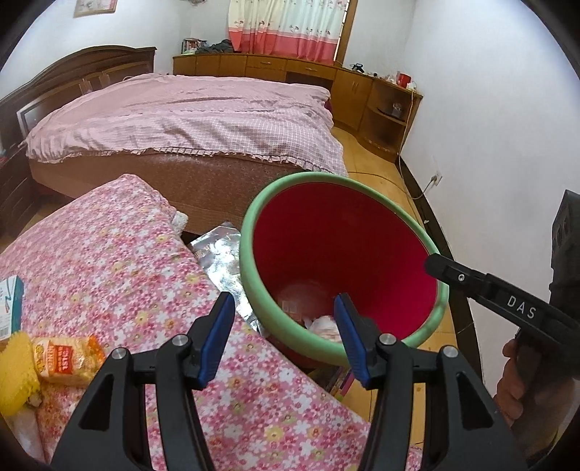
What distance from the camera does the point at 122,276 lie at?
0.559 ft

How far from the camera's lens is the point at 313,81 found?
87.86 inches

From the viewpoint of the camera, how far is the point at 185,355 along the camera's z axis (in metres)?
0.069

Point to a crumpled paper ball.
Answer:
[324,322]

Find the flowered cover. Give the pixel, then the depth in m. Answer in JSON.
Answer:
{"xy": [109, 268], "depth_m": 0.172}

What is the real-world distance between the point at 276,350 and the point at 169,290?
0.342 feet

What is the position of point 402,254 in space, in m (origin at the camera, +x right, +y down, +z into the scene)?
(0.168, 0.021, 0.295)

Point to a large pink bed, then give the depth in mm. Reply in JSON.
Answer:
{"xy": [189, 116], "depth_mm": 651}

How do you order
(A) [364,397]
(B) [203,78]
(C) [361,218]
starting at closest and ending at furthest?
1. (C) [361,218]
2. (A) [364,397]
3. (B) [203,78]

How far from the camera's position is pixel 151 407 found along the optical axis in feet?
0.339

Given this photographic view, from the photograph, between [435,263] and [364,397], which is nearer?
[435,263]

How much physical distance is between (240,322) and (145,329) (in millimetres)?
82

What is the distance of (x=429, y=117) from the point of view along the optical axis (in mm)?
1353

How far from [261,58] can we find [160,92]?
1.670 meters

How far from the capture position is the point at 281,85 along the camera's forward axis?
1438 mm

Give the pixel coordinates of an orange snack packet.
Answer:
(67, 357)

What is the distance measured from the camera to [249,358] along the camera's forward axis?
148 millimetres

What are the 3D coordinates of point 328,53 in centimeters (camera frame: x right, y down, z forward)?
(55.2, -247.8, 215.0)

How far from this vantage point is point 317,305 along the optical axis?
1.375ft

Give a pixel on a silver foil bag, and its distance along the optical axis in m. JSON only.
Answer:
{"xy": [221, 257], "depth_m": 0.481}

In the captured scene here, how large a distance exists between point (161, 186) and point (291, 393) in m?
0.716

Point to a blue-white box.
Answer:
(11, 304)

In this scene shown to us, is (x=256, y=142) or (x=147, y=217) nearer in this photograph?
(x=147, y=217)
